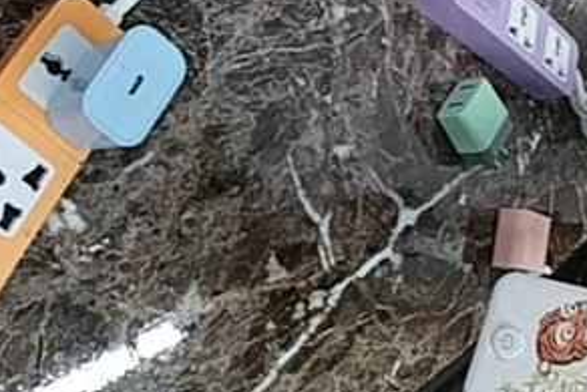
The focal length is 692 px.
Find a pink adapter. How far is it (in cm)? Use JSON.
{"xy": [521, 238], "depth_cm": 46.0}
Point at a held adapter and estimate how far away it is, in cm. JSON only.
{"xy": [547, 358], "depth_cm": 24.0}
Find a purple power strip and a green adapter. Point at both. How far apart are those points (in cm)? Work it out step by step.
Purple power strip: pixel (501, 23), depth: about 43.6 cm
Green adapter: pixel (471, 121), depth: about 42.4 cm
Difference in the image plane: about 7.3 cm
Depth difference = 43.6 - 42.4 = 1.2 cm
Straight-line distance = sqrt(difference in the image plane^2 + depth difference^2) = sqrt(7.3^2 + 1.2^2) = 7.4 cm
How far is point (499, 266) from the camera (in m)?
0.472
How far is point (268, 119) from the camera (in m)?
0.362
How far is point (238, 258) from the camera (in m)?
0.351
